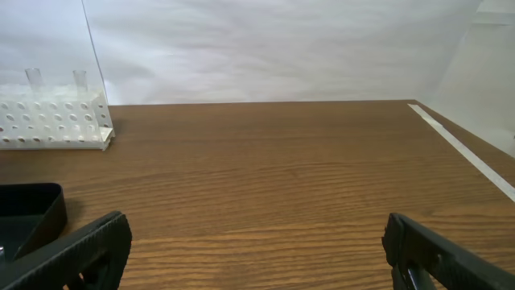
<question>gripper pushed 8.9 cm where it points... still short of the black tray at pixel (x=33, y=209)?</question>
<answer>yes</answer>
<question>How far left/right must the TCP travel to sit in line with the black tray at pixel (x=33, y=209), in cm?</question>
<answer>left 26.7 cm</answer>
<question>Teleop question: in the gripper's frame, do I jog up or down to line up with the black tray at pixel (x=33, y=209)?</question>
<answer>down</answer>
